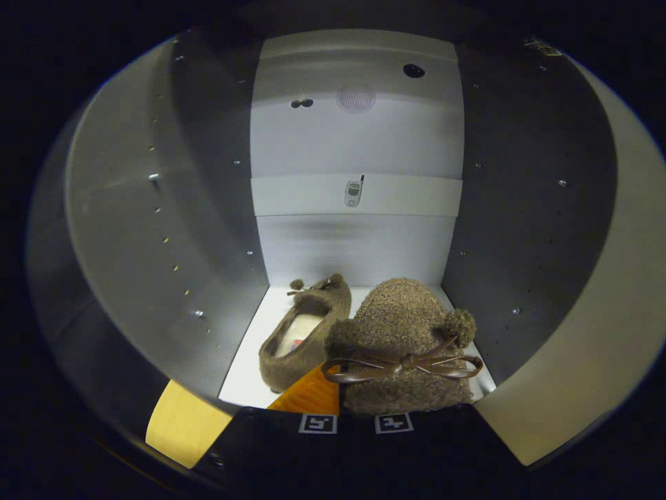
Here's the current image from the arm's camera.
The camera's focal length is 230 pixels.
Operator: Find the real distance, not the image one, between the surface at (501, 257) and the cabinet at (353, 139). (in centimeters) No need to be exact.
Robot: 27cm
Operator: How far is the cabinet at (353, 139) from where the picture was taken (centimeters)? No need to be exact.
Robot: 30cm
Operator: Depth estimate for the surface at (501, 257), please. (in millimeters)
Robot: 218mm
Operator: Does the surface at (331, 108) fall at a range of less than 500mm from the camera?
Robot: Yes
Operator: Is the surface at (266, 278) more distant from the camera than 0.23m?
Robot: Yes
